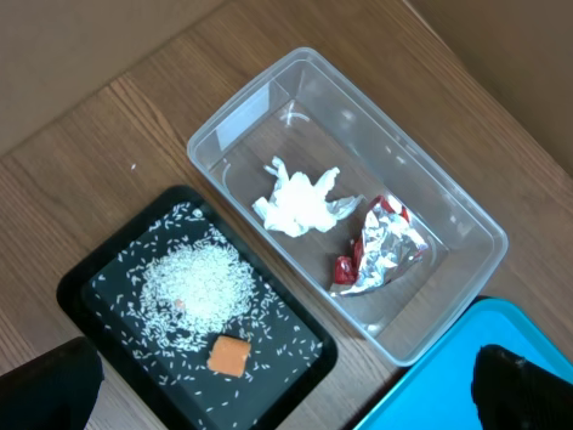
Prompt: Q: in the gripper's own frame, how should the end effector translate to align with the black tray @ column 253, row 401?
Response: 3.9 centimetres left and 31.0 centimetres down, then it's aligned.

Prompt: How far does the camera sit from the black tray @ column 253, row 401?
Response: That's 44.7 centimetres.

